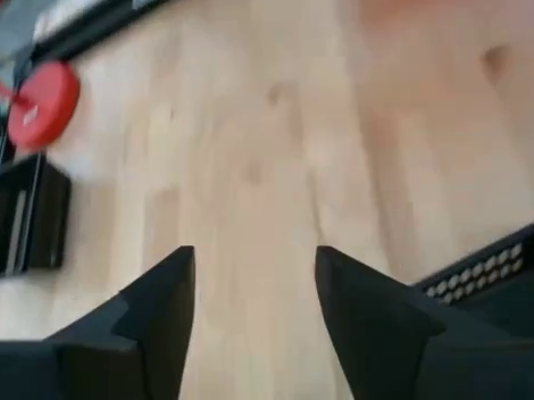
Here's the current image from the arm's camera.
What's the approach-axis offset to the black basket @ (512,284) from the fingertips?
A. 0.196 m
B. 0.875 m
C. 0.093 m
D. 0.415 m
C.
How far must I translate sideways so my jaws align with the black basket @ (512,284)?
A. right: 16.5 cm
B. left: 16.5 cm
A.
